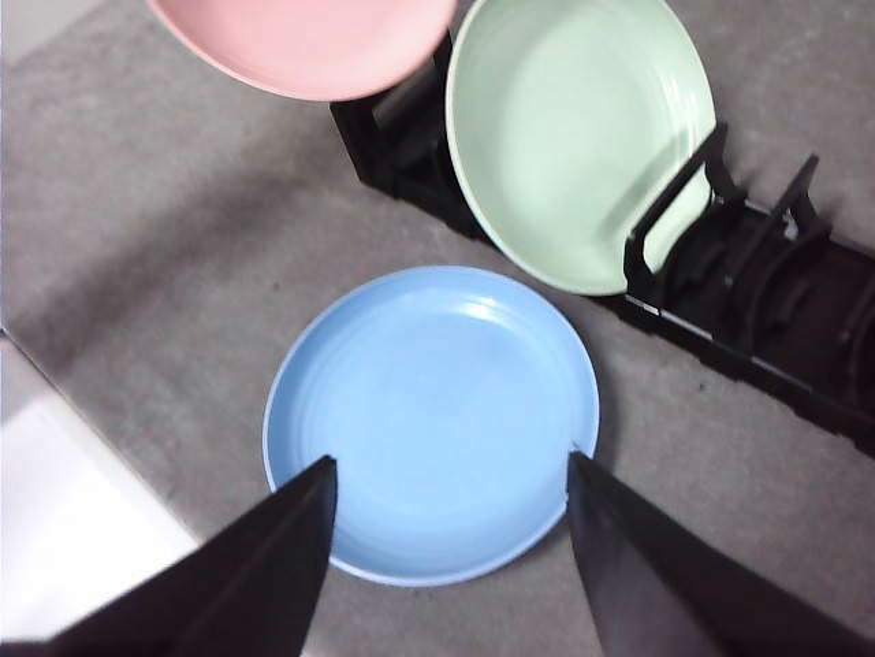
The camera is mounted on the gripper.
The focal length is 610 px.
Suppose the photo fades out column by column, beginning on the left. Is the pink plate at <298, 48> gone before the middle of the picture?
Yes
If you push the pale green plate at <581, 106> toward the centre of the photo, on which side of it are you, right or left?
Right
